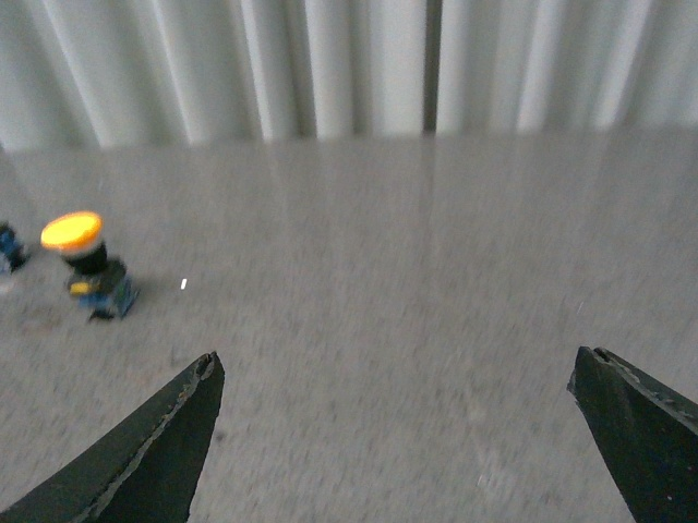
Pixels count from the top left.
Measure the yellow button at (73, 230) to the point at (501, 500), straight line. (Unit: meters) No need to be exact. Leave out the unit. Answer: 0.30
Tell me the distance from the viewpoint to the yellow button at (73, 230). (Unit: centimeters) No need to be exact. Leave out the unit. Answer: 29
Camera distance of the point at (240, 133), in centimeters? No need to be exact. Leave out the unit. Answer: 69
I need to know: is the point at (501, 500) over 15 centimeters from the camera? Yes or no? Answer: Yes
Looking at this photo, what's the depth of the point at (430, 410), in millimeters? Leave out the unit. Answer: 249
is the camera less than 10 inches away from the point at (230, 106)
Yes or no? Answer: No
